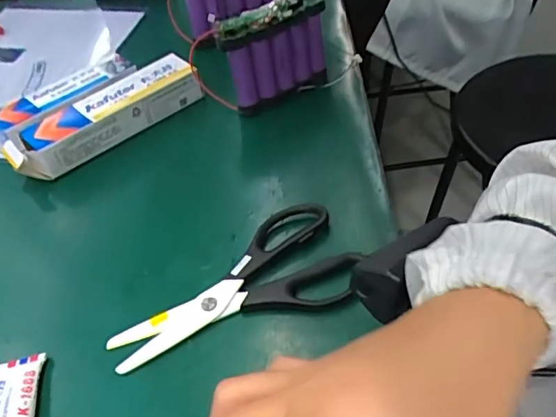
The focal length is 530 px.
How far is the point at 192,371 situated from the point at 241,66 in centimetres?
29.2

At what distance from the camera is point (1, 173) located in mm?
523

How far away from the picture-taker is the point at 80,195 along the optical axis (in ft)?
1.684

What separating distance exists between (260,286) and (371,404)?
0.739 ft

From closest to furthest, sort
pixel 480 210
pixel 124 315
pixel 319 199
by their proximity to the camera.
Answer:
pixel 480 210, pixel 124 315, pixel 319 199

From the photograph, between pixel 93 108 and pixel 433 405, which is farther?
pixel 93 108

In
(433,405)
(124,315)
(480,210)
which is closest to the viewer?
(433,405)

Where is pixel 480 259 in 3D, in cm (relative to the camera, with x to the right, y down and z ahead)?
(8.3, 2.1, 21.3)

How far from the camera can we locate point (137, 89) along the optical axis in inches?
21.18

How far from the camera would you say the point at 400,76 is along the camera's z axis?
1.511m

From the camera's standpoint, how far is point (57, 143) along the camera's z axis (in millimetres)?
490

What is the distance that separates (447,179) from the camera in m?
1.025

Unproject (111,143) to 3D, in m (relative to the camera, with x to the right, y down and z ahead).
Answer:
(-0.159, -0.061, 0.529)

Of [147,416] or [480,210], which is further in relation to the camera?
[147,416]

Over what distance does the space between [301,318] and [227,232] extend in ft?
0.364

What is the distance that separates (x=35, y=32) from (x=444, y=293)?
682 millimetres

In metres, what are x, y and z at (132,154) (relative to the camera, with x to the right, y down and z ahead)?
(-0.141, -0.052, 0.535)

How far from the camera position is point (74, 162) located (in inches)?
20.10

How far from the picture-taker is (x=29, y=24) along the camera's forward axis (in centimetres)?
71.8

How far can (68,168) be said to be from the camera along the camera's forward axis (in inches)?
20.07

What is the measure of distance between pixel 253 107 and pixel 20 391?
324 mm

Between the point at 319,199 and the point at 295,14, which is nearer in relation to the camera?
the point at 319,199

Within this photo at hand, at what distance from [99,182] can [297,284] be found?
24.2 cm
